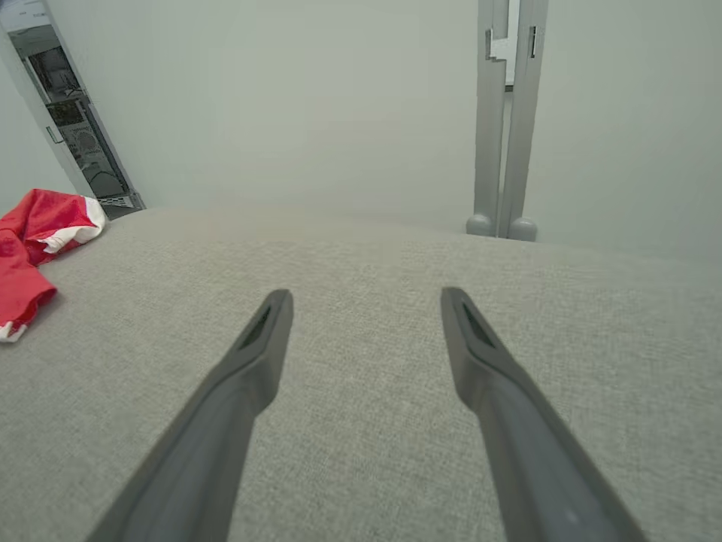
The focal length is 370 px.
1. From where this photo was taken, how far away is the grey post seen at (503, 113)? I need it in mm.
Roughly 531 millimeters from the viewpoint.
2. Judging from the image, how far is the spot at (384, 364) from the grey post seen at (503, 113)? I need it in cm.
Around 47 centimeters.
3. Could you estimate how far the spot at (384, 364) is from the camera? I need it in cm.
The camera is 21 centimeters from the spot at (384, 364).
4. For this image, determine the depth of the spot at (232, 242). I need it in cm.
Somewhere near 37 centimeters.
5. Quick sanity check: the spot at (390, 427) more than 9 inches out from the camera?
No
